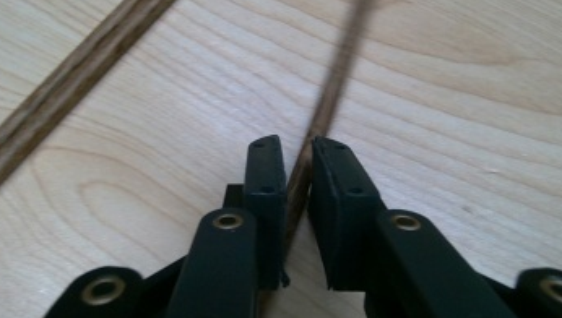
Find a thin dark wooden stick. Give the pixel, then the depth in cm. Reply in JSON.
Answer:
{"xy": [338, 75], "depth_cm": 13.2}

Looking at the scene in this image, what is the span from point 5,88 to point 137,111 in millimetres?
49

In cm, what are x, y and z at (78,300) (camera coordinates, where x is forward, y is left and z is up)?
(5.4, 3.2, -2.2)

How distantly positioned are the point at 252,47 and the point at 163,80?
1.41 inches

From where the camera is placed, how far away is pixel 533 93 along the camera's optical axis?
0.440ft

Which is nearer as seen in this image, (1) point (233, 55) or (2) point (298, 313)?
(2) point (298, 313)

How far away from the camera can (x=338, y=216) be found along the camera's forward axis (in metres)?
0.075

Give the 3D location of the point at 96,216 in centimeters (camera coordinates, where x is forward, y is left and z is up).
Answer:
(10.8, 5.8, -1.8)

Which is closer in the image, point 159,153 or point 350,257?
point 350,257

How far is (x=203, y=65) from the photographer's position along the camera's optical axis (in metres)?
0.130

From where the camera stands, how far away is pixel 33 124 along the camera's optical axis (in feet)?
0.380

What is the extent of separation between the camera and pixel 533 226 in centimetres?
11.5

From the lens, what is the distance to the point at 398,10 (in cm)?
14.5

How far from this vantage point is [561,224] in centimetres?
11.6

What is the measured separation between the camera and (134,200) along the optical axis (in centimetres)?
11.1

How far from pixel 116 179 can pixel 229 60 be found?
5.9 centimetres

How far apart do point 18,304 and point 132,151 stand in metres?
0.054

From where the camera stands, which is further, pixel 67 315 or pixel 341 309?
pixel 341 309
